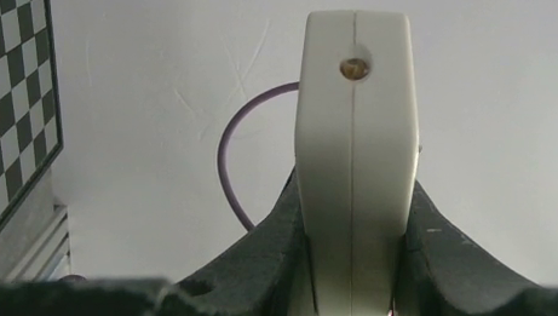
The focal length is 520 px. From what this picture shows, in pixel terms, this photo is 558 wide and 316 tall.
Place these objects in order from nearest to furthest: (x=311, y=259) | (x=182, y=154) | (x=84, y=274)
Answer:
(x=311, y=259) < (x=182, y=154) < (x=84, y=274)

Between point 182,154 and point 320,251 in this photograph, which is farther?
point 182,154

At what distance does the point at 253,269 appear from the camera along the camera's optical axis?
8.3 cm

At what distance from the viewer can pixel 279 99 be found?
763mm

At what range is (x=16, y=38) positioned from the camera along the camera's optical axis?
550 millimetres

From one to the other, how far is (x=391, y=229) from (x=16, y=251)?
2.083ft

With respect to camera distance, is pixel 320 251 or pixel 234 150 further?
pixel 234 150

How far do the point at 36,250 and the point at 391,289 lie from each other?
712mm

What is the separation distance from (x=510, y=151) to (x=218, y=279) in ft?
2.698

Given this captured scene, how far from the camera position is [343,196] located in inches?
3.73

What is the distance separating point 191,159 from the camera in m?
0.785

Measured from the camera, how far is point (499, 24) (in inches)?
28.76

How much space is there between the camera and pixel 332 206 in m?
0.096

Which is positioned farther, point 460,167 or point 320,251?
point 460,167

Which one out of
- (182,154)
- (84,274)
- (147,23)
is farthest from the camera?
(84,274)

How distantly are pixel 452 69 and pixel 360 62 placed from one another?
71.6 cm

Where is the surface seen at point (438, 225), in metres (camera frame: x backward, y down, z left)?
(-0.096, 0.013, -0.030)

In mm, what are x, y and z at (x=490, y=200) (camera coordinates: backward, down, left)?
(-835, 72, -352)

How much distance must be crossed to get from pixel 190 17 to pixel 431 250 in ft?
2.223

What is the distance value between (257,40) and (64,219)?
1.215ft

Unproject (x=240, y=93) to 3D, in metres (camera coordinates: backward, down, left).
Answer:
(-0.757, -0.092, 0.053)

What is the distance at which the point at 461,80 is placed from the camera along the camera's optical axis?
0.762 m

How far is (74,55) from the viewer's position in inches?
28.45
